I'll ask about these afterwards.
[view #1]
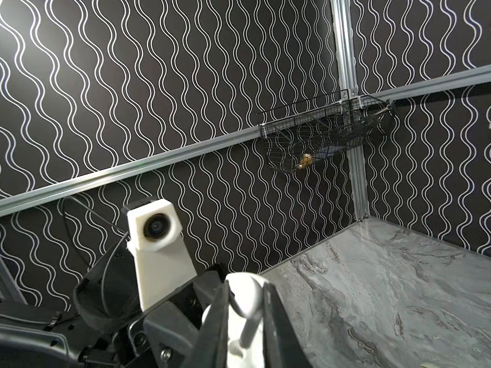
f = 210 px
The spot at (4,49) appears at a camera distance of 386 mm.
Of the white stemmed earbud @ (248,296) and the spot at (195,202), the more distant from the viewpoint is the spot at (195,202).
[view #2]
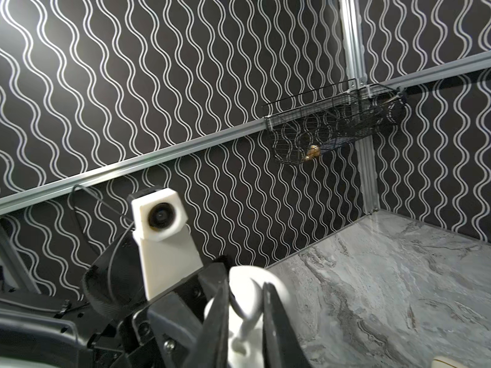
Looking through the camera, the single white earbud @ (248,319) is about 86 mm away.
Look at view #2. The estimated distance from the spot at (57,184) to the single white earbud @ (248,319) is 543 mm.
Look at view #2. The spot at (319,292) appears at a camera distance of 497 mm.
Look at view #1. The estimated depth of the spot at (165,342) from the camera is 133 mm.
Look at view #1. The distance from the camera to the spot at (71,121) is 443 mm.
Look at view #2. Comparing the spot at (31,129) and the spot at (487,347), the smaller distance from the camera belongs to the spot at (487,347).
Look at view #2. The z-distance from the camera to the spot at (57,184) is 443 mm.
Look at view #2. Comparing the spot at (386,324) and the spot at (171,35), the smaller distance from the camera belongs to the spot at (386,324).
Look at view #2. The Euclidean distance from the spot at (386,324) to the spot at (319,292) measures 139 mm.
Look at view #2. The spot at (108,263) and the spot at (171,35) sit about 486 mm from each other.
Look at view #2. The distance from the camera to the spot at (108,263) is 211 mm.
